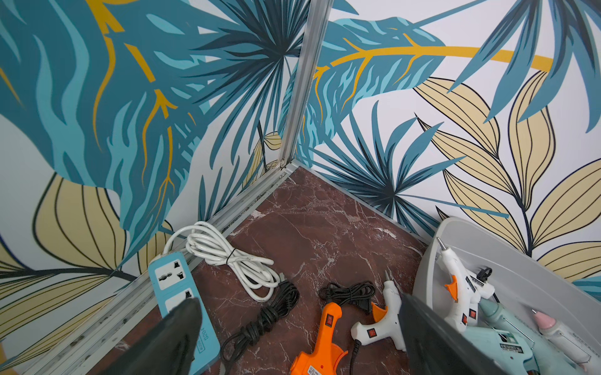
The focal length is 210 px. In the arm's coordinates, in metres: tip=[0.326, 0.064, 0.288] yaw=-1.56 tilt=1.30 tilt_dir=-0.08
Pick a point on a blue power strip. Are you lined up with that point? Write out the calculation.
Blue power strip: at (174, 285)
Spot straight below the gripper: below the image
Gap right in the image ≈ -0.113 m
Gap up in the image ≈ 0.095 m
Image right, in the arm's axes = (cos(yaw), sin(yaw)) = (cos(-1.56), sin(-1.56)) = (0.011, -1.000)
Image up, in the arm's axes = (-sin(yaw), cos(yaw)) = (1.000, 0.011)
Move = gap right × image right + gap up × image up = -0.113 × (0.011, -1.000) + 0.095 × (1.000, 0.011) = (0.094, 0.114) m
New position = tip + move = (0.326, 0.064) + (0.094, 0.114) = (0.420, 0.178) m
Length of the move = √(0.094² + 0.114²) = 0.148 m
Lined up (within 0.02 m)? 0.148 ≥ 0.02, so no
